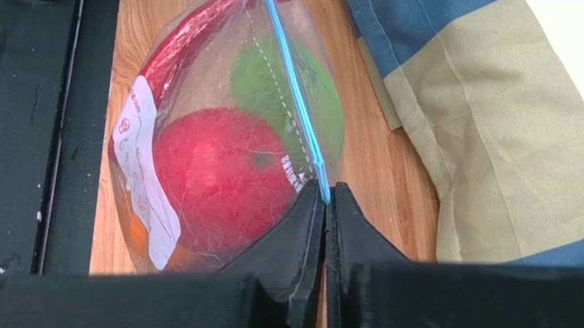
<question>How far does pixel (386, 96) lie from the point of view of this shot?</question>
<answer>Maybe 44.7 centimetres.</answer>
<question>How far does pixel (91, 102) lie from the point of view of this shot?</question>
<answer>Maybe 42.3 centimetres.</answer>
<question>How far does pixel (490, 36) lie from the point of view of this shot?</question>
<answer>Maybe 35.5 centimetres.</answer>
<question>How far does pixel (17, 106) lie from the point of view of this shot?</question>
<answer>Maybe 40.3 centimetres.</answer>
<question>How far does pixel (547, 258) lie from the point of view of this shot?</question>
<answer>Maybe 32.5 centimetres.</answer>
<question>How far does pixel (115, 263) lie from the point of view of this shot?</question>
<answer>Maybe 37.5 centimetres.</answer>
